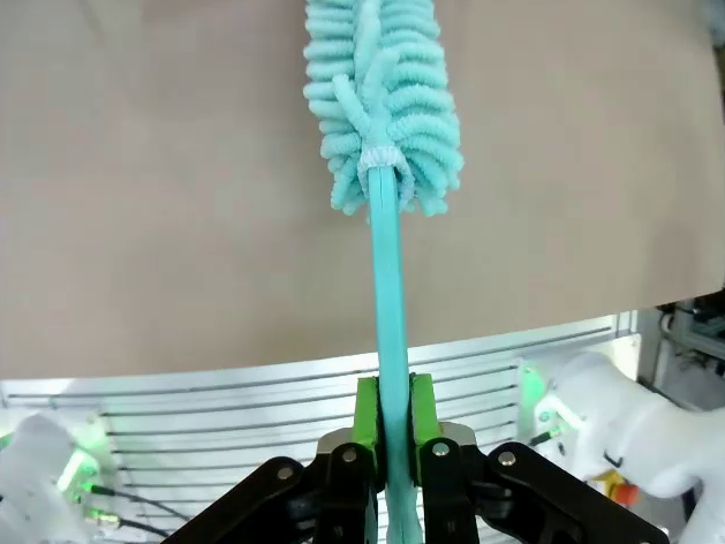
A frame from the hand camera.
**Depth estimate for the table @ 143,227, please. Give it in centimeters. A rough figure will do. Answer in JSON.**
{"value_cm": 32}

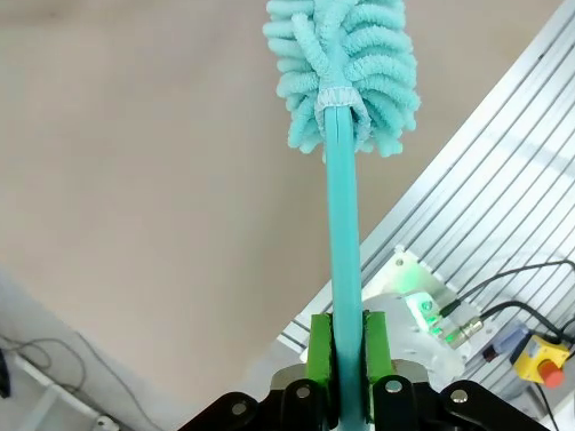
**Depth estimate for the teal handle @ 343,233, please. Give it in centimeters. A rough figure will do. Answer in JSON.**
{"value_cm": 13}

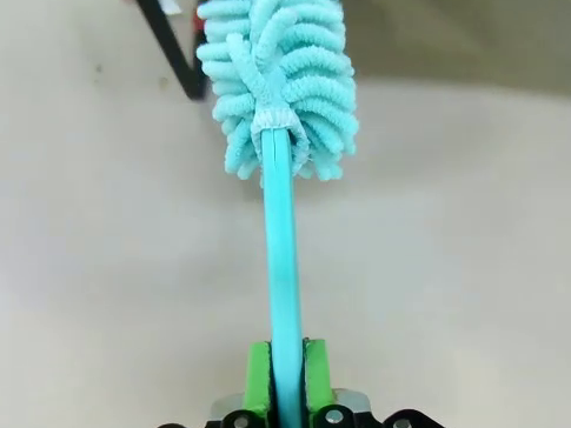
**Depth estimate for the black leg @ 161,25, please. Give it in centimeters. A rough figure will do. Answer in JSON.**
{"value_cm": 20}

